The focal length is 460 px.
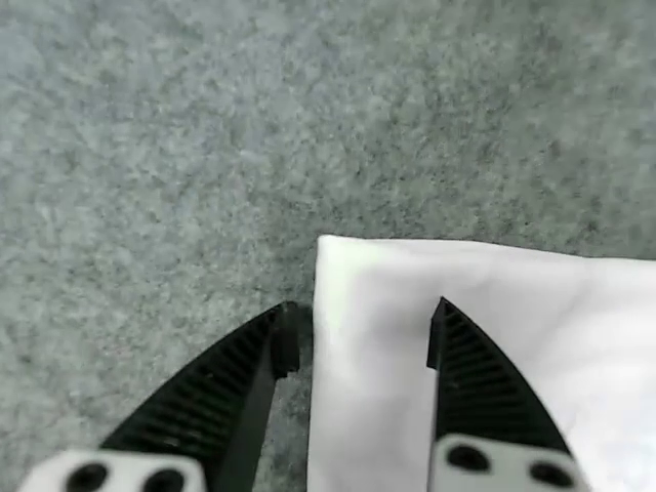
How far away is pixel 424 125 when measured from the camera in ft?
0.454

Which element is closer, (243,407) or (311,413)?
(243,407)

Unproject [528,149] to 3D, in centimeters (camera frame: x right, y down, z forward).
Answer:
(6.5, -2.7, 14.2)

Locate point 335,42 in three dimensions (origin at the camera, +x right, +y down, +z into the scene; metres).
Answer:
(0.006, -0.056, 0.132)

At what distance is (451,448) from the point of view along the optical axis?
7.7 cm

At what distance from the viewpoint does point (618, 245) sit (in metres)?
0.150

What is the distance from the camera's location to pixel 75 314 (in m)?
0.138

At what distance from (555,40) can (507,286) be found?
7.3cm

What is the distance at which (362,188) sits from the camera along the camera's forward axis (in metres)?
0.140

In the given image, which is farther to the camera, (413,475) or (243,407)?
(413,475)

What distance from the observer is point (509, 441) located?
3.11 inches

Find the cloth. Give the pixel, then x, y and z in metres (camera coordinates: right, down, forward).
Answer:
(543,318), at (0.069, 0.024, 0.141)

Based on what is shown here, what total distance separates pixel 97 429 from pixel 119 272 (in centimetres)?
5.0

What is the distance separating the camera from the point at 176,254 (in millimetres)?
137

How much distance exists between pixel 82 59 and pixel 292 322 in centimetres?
9.2

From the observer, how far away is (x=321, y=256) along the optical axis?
14.0cm

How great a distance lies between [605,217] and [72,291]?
16.4 cm
